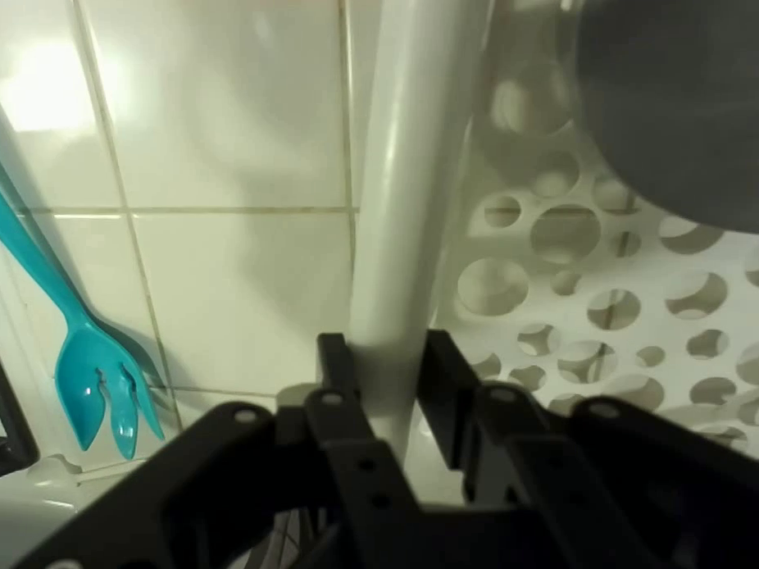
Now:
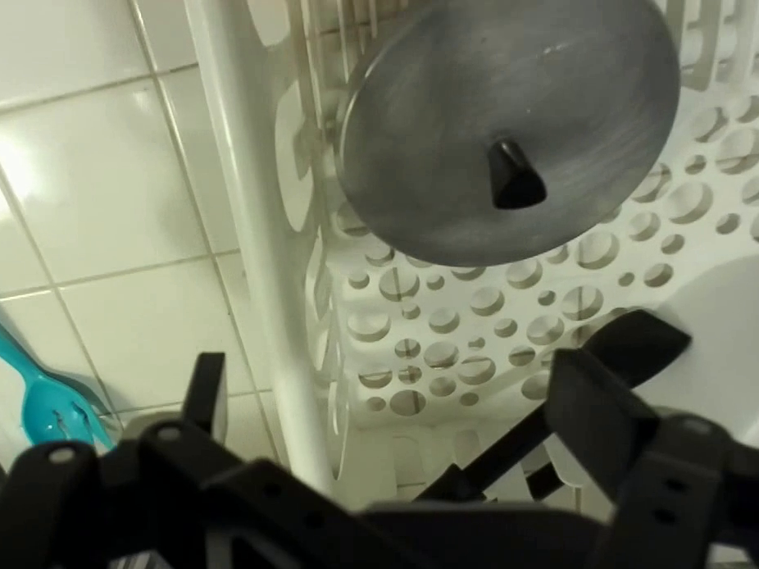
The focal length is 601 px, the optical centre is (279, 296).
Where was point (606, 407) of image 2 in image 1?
on the gripper
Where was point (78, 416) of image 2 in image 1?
[125, 382]
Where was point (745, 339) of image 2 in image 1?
out of view
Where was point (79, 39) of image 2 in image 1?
out of view
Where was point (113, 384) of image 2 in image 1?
[175, 352]
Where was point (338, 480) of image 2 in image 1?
hidden
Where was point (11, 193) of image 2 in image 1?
[94, 72]
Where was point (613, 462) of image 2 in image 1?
on the gripper
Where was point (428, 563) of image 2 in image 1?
on the gripper
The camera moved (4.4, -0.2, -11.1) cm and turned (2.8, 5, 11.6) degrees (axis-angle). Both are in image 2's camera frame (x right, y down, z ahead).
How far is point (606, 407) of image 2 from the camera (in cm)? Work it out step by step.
In image 1: it moves with the camera, so can't triangulate
Depth ≈ 13.2 cm
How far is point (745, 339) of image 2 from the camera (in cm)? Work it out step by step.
In image 1: out of view, so can't triangulate
Depth ≈ 32.5 cm
